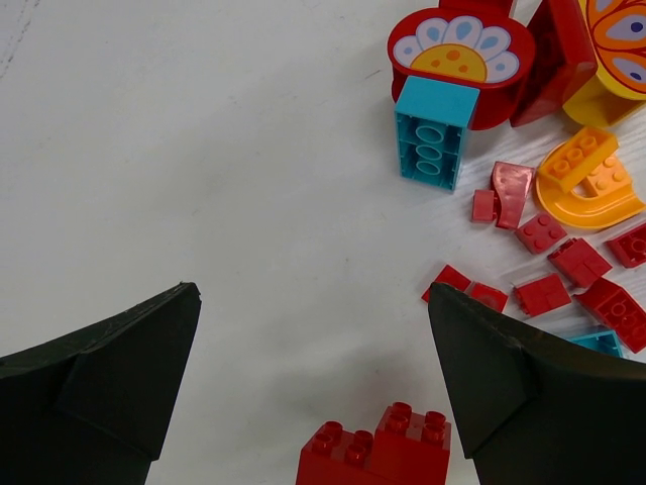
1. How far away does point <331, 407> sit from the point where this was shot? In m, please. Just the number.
0.24
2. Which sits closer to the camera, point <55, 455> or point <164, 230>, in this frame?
point <55, 455>
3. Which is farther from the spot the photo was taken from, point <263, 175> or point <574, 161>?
point <263, 175>
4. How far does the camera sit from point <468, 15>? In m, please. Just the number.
0.17
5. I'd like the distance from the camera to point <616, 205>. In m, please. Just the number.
0.19
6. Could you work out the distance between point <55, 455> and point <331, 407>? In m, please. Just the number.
0.18
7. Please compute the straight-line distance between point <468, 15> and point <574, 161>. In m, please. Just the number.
0.08
